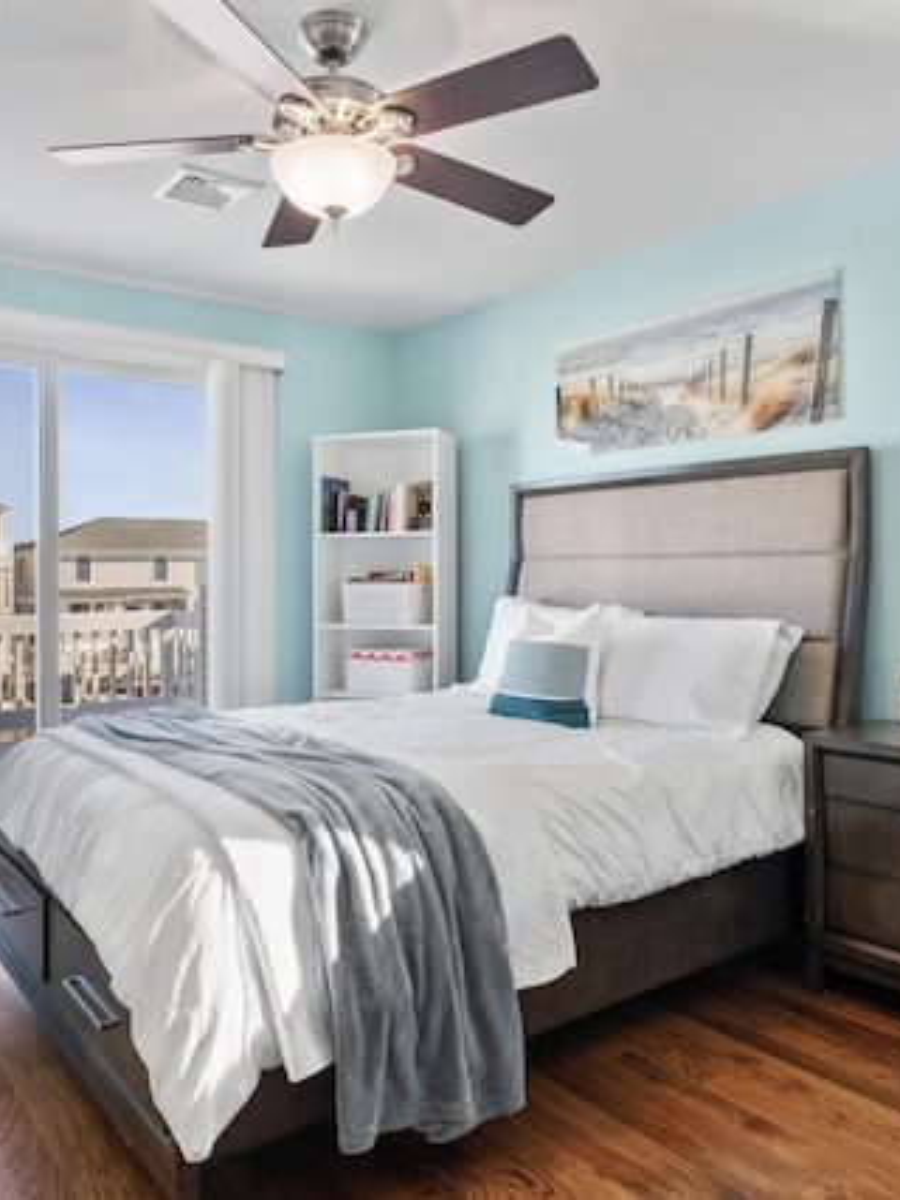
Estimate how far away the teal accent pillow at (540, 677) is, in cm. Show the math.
Edges: (487, 710), (591, 710)
True size: about 33.6 cm
Size in pixels = 591 - 487 = 104 px
Focal length: about 940 px
Depth = focal length * true size / size in pixels = 940 * 33.6 / 104 = 303.7 cm
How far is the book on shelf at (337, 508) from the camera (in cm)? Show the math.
Edges: (335, 477), (335, 532)
True size: about 26.9 cm
Size in pixels = 532 - 477 = 55 px
Depth = focal length * true size / size in pixels = 940 * 26.9 / 55 = 459.7 cm
